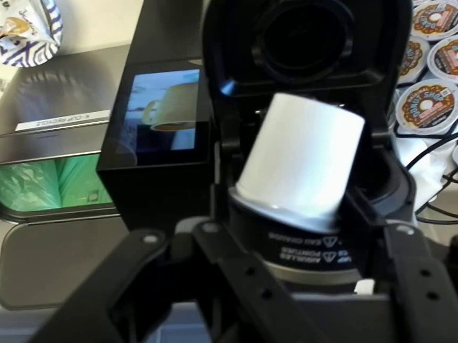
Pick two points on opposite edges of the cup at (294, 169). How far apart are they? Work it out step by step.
Actual span ≈ 4.8 cm
Opposite edges: (280, 221), (315, 100)
Span in the image = sqrt((315 - 280)^2 + (221 - 100)^2) = 126 px
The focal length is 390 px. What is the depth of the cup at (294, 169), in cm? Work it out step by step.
Distance from the camera = focal length * actual span / span in the image = 390 * 4.8 / 126 = 14.9 cm
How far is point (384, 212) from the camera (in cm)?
18.3
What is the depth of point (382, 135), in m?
0.253
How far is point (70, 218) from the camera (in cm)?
51.7
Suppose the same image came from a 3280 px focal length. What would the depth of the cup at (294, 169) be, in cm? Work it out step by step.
Distance from the camera = focal length * actual span / span in the image = 3280 * 4.8 / 126 = 125.0 cm
